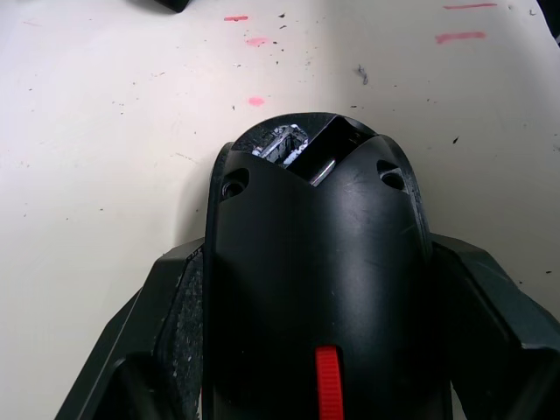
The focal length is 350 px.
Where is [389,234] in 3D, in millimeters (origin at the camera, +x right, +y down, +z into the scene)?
(27, 5, 85)

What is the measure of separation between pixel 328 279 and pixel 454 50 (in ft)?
0.421

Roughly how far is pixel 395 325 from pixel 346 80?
0.105 m

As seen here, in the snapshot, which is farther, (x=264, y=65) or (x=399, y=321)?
(x=264, y=65)

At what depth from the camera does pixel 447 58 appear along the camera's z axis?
0.480ft

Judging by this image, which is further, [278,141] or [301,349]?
[278,141]

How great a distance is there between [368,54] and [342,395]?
5.32 inches

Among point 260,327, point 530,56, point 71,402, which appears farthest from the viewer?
point 530,56

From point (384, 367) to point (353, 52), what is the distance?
0.426ft

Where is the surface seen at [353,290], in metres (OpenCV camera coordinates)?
(0.017, 0.018, 0.078)

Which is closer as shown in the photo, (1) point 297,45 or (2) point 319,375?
(2) point 319,375

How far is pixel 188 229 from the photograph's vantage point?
11.2 centimetres

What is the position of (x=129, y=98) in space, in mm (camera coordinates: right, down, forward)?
(-63, -48, 143)

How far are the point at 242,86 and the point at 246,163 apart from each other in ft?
0.206

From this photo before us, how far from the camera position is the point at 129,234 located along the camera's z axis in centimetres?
11.2

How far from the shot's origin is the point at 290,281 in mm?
80

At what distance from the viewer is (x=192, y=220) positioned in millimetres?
113

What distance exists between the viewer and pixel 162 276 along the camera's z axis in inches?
2.74

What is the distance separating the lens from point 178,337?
0.064 meters

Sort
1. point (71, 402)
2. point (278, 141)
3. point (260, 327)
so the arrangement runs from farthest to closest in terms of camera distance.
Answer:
point (278, 141), point (260, 327), point (71, 402)

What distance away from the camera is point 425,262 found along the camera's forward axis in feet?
0.274

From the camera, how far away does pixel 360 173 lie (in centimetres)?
9.1

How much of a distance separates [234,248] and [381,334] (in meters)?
0.039
